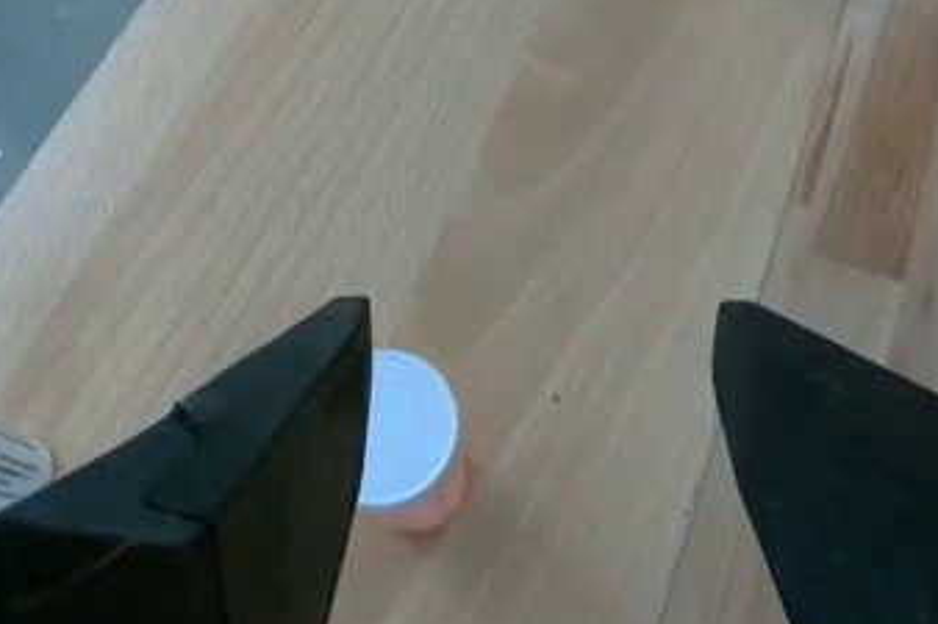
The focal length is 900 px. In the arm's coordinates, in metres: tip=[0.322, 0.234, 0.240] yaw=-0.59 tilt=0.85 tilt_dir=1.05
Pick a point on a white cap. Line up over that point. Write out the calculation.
White cap: at (412, 411)
Where the gripper would land: (561, 498)
Error right in the image ≈ -0.026 m
Error up in the image ≈ 0.004 m
Image right, in the arm's axes = (cos(yaw), sin(yaw)) = (cos(-0.59), sin(-0.59)) = (0.831, -0.556)
Image up, in the arm's axes = (-sin(yaw), cos(yaw)) = (0.556, 0.831)
Move = error right × image right + error up × image up = -0.026 × (0.831, -0.556) + 0.004 × (0.556, 0.831) = (-0.019, 0.018) m
Goal = tip + move = (0.322, 0.234) + (-0.019, 0.018) = (0.303, 0.252) m
Length of the move = √((-0.019)² + 0.018²) = 0.026 m
Lined up before the move (within 0.02 m)? 0.026 ≥ 0.02, so no
